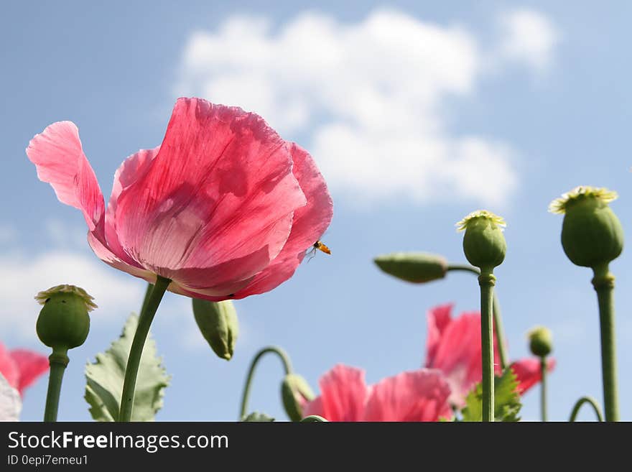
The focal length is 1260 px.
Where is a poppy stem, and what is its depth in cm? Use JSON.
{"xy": [607, 339], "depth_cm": 53.6}
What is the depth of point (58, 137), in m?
0.58
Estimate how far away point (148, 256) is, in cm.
57.2
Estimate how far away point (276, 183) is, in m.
0.57
